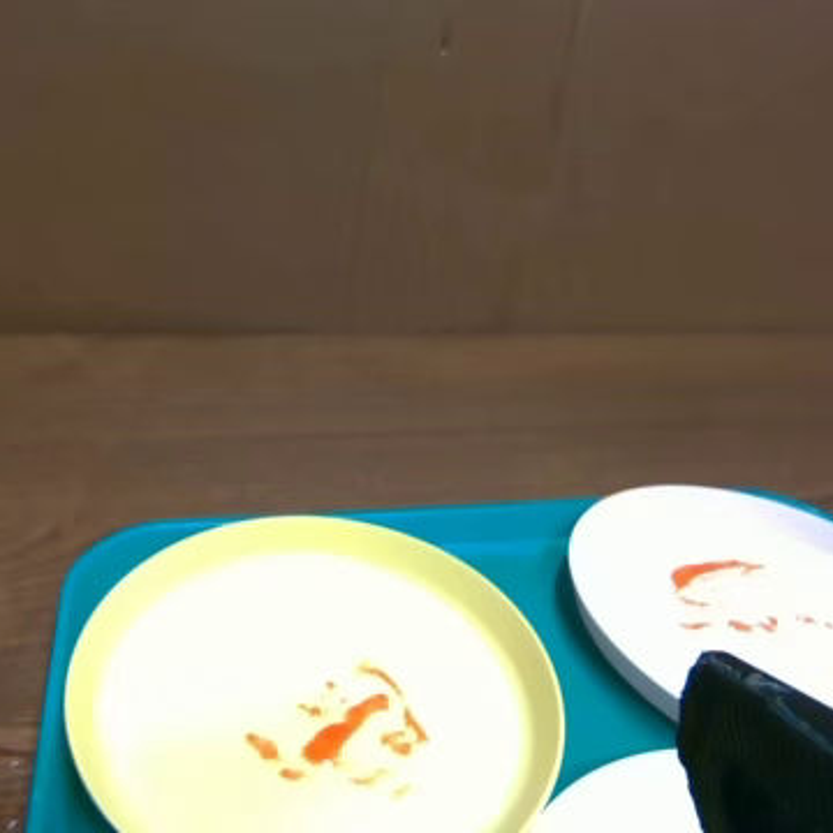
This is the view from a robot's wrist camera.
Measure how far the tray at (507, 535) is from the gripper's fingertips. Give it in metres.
0.323 meters

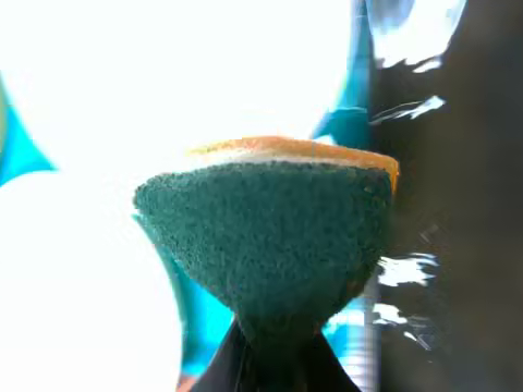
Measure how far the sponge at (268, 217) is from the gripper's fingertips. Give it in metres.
0.043 meters

